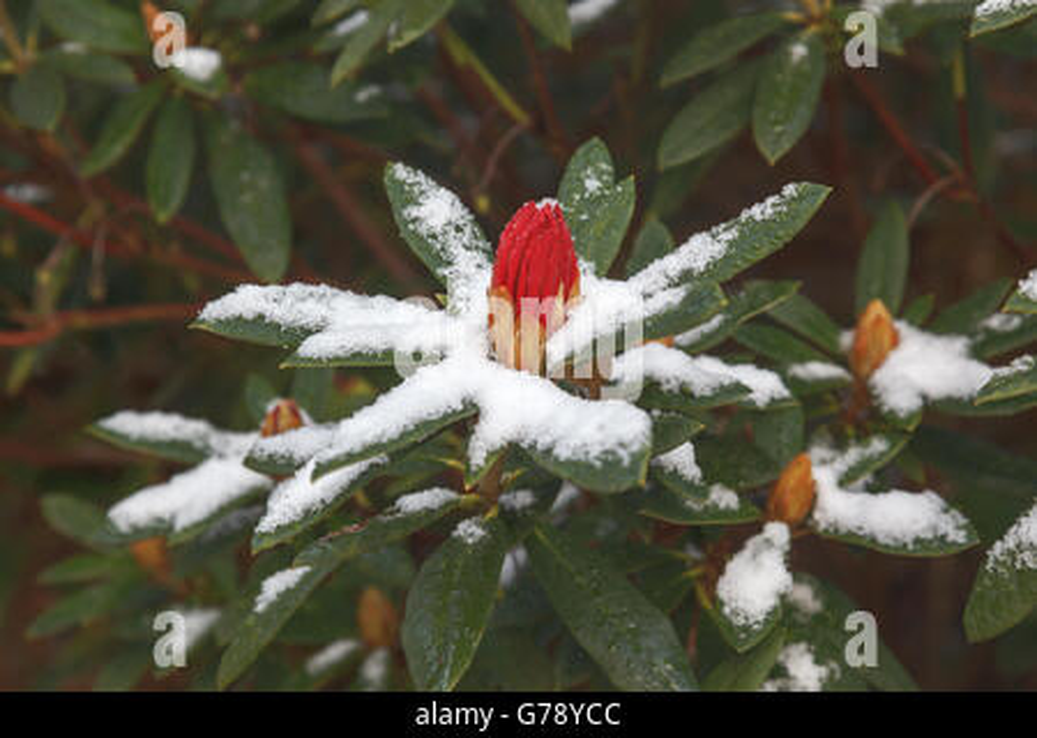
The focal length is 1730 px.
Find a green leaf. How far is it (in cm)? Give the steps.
Position in the image: (452, 603)
Endpoints: (420, 688), (485, 520)
Apparent size = √((485 - 420)² + (688 - 520)²) = 180 px
Actual size ≈ 5.2 cm
Depth = focal length · actual size / apparent size = 1730 · 5.2 / 180 = 50.0 cm
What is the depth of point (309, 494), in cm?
48.9
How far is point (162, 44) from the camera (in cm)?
65.4
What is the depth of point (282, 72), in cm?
69.4
